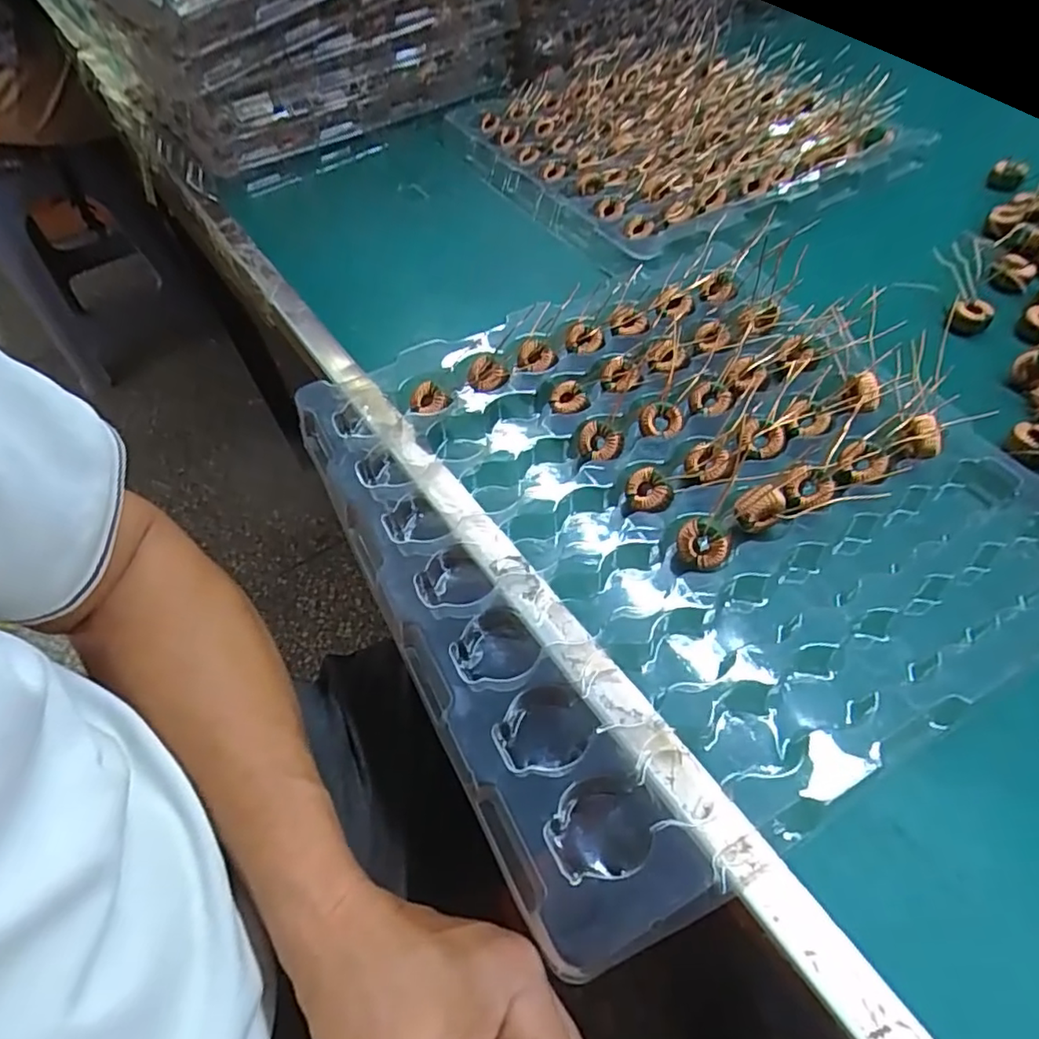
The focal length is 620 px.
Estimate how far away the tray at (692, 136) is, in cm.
53.7
